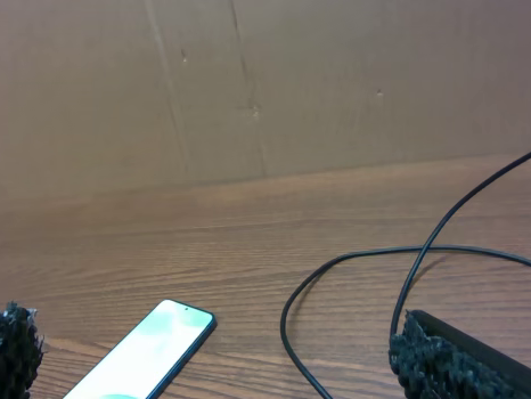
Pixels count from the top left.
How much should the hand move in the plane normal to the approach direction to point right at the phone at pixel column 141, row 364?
Go 2.9 inches to the left and 8.1 inches down.
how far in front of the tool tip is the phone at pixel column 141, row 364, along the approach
Still 6.5 inches.
